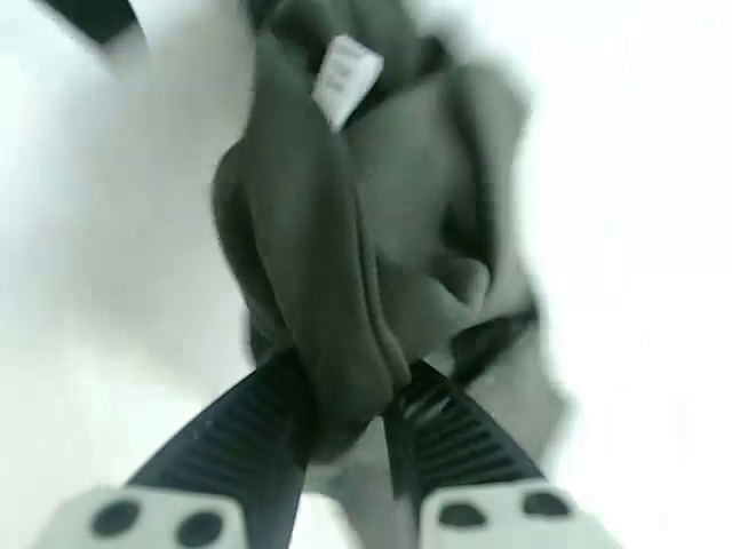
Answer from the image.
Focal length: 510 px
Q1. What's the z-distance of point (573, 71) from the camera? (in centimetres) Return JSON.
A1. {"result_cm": 23.0}

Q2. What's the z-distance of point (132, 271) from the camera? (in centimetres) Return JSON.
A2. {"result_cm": 20.5}

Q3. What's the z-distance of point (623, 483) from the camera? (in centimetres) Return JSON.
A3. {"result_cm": 25.3}

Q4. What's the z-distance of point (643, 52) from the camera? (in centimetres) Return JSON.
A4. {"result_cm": 23.5}

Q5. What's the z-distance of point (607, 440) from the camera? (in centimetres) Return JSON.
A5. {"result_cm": 25.0}

